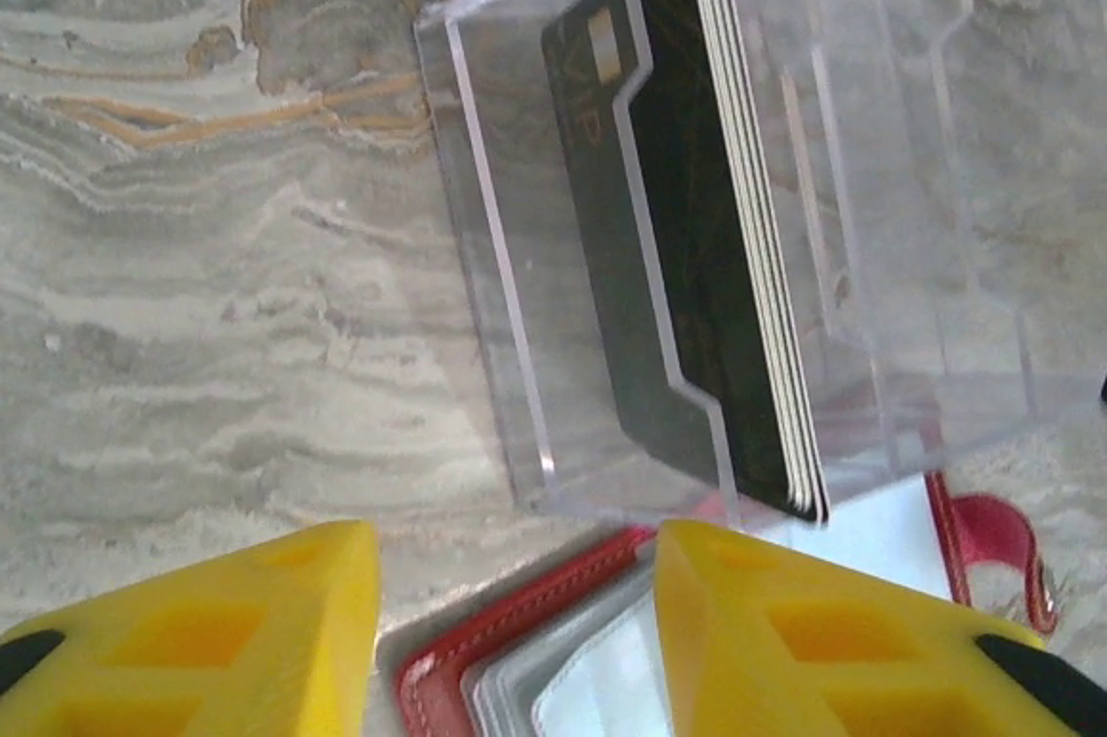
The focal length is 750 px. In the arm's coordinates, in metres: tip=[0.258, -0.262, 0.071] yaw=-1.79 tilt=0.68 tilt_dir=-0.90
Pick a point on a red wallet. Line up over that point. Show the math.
Red wallet: pixel (480, 650)
Going straight down, the gripper lands at: (380, 480)
Gap right in the picture ≈ 0.021 m
Gap up in the picture ≈ -0.036 m
Picture right, in the arm's axes = (cos(yaw), sin(yaw)) = (cos(-1.79), sin(-1.79)) = (-0.217, -0.976)
Picture up, in the arm's axes = (-sin(yaw), cos(yaw)) = (0.976, -0.217)
Move = gap right × picture right + gap up × picture up = 0.021 × (-0.217, -0.976) + (-0.036) × (0.976, -0.217) = (-0.040, -0.013) m
New position = tip + move = (0.258, -0.262) + (-0.040, -0.013) = (0.218, -0.275) m
Distance to move = √((-0.040)² + (-0.013)²) = 0.042 m
Already lined up (within 0.02 m)? 0.042 ≥ 0.02, so no
